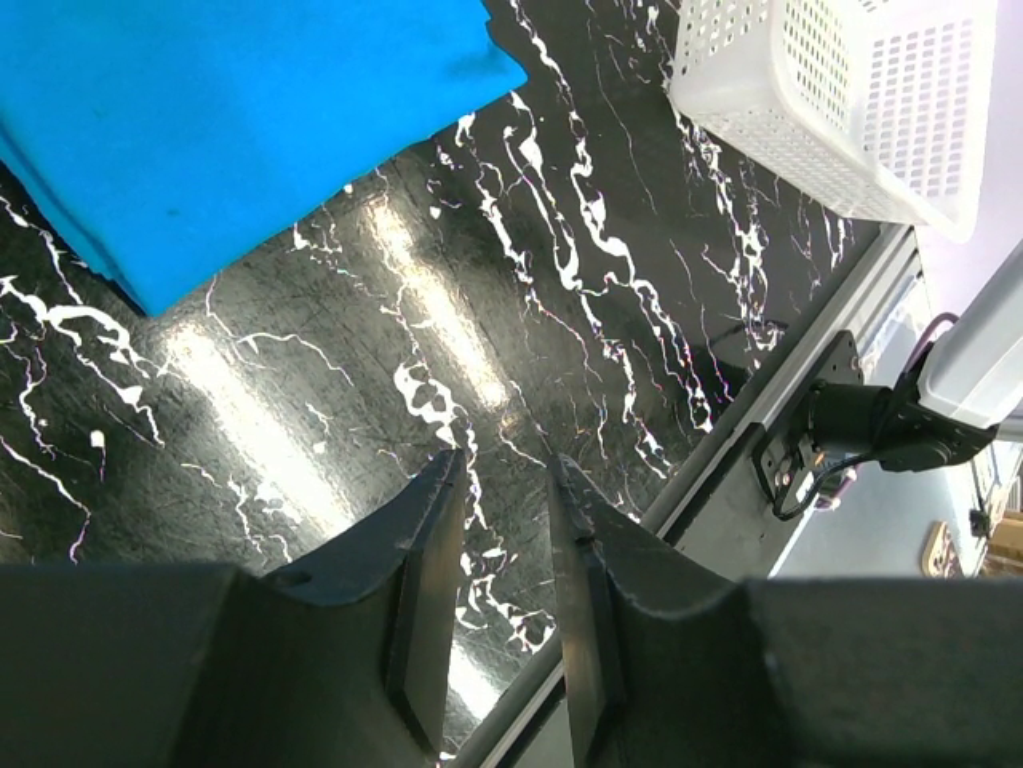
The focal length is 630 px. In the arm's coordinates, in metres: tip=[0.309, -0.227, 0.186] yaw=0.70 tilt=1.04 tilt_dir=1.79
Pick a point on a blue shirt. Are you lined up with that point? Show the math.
Blue shirt: pixel (208, 112)
Going straight down, the gripper lands at: (274, 429)
Offset right in the picture ≈ -0.038 m
Offset up in the picture ≈ 0.121 m
Picture right, in the arm's axes = (cos(yaw), sin(yaw)) = (cos(0.70), sin(0.70)) = (0.765, 0.644)
Picture up, in the arm's axes = (-sin(yaw), cos(yaw)) = (-0.644, 0.765)
Move = offset right × picture right + offset up × picture up = -0.038 × (0.765, 0.644) + 0.121 × (-0.644, 0.765) = (-0.107, 0.068) m
Goal = tip + move = (0.309, -0.227) + (-0.107, 0.068) = (0.202, -0.159) m
Distance to move = √((-0.107)² + 0.068²) = 0.127 m
Lined up (within 0.02 m)? 0.127 ≥ 0.02, so no
